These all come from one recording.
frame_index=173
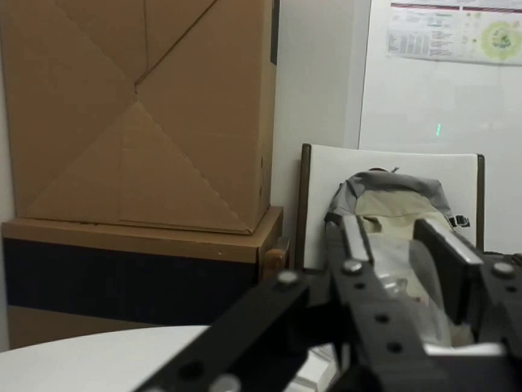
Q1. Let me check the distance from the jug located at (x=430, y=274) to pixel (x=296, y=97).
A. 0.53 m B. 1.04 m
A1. B.

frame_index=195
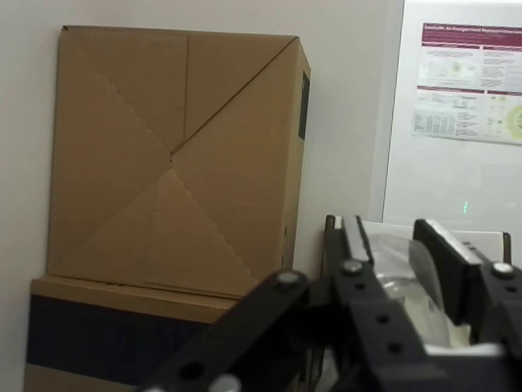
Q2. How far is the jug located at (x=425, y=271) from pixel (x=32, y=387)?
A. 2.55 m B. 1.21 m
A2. B.

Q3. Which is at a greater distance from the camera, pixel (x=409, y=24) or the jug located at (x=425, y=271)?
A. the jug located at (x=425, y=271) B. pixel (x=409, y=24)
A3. B.

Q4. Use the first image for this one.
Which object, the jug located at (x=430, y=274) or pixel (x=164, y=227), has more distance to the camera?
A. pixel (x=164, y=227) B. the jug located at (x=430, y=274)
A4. A.

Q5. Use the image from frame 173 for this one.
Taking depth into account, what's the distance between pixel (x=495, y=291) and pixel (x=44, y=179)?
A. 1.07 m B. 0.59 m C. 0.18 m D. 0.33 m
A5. A.

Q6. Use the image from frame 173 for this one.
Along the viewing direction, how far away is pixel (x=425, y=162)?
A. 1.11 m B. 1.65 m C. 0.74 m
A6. A.

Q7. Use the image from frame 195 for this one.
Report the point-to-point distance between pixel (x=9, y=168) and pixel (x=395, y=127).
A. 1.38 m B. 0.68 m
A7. A.

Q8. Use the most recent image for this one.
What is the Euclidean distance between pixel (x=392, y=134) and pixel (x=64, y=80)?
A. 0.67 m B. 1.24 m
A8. B.

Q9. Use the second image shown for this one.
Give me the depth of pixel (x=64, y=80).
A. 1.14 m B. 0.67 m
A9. A.

